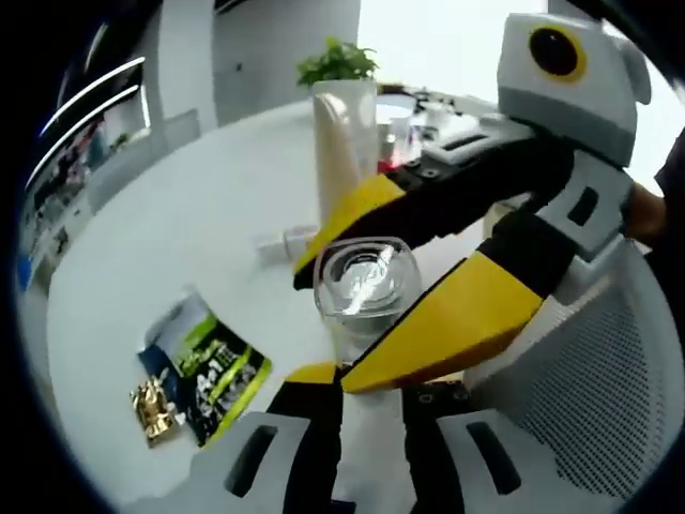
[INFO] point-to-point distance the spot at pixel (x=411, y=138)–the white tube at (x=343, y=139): 57 centimeters.
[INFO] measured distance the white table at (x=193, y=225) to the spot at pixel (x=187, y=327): 20 centimeters.
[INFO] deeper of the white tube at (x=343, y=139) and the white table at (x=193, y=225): The white table.
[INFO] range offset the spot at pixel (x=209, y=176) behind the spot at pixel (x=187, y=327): 24 centimeters.
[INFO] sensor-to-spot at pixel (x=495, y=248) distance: 5 centimeters.
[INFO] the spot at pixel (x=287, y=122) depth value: 74 centimeters.
